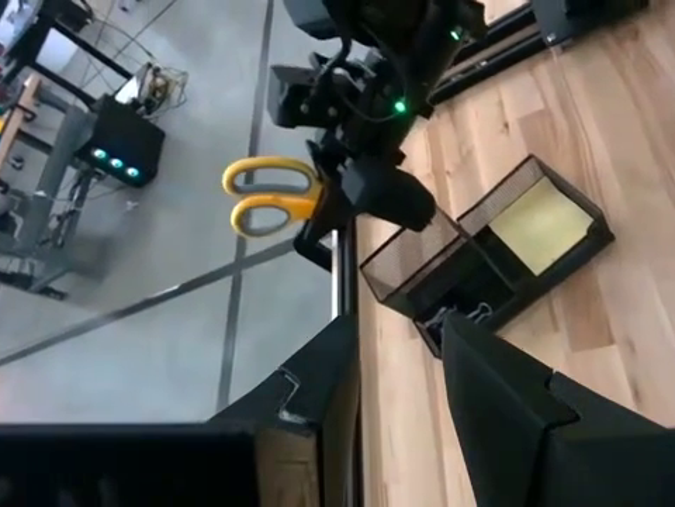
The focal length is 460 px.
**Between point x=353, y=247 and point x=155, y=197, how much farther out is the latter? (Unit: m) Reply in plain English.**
Estimated 2.82 m.

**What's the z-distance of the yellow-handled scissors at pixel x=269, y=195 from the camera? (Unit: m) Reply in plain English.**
Roughly 0.39 m.

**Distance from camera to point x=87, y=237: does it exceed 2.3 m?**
Yes

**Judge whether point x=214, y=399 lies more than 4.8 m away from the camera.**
No

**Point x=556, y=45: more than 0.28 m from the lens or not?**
Yes

